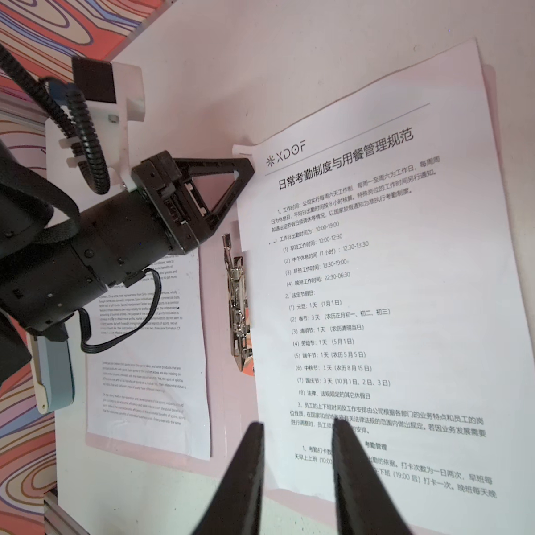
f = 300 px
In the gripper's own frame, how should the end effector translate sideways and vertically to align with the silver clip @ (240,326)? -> Left: 0.052 m, down: 0.099 m
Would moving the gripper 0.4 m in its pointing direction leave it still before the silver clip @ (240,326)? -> No
